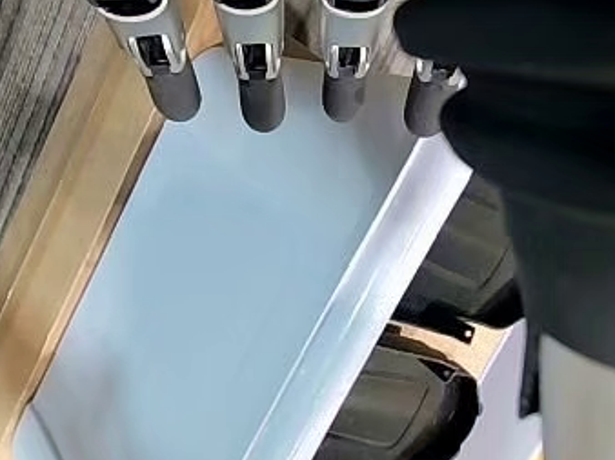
What distance separates point (53,2) from the camera? No need to be exact. -> about 54 cm
From the camera, how far is point (359,440)? No need to be exact. -> about 43 cm
Along the viewing direction, how far away is point (166,137)? No need to be exact. -> about 44 cm
Quick one: depth of point (0,153)? No need to be exact. -> about 55 cm
Looking at this photo, what's the depth of point (310,191)? No need to be exact. -> about 31 cm
